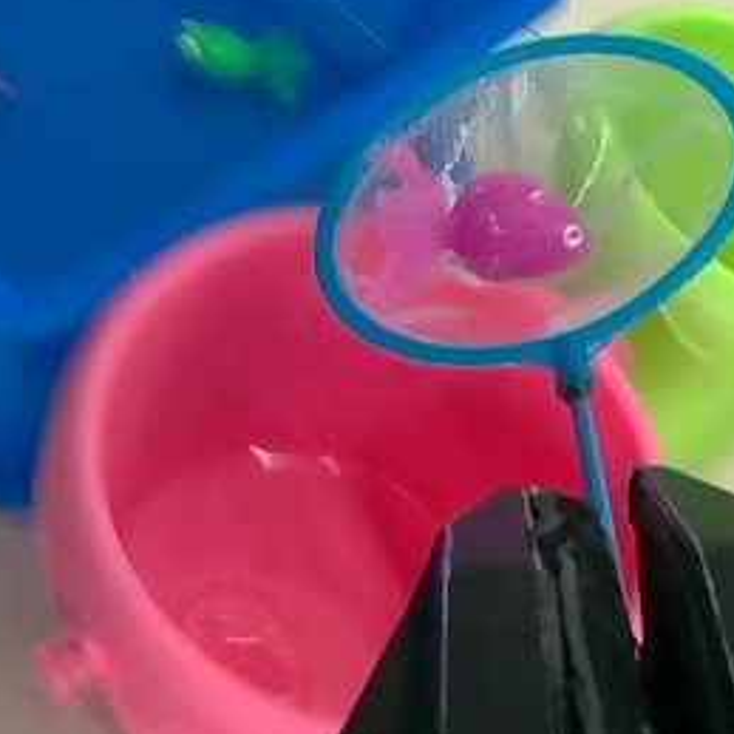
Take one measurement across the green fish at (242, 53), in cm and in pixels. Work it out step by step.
Actual span ≈ 3.8 cm
Edge pixels: (179, 31), (305, 75)
Span in the image = sqrt((305 - 179)^2 + (75 - 31)^2) = 133 px
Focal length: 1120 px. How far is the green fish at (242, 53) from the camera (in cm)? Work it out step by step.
Depth = focal length * actual span / span in the image = 1120 * 3.8 / 133 = 32.0 cm
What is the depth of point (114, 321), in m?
0.19
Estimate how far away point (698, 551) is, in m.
0.07
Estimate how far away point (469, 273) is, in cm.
18.4
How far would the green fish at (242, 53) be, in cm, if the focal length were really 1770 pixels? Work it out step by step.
Depth = focal length * actual span / span in the image = 1770 * 3.8 / 133 = 50.6 cm
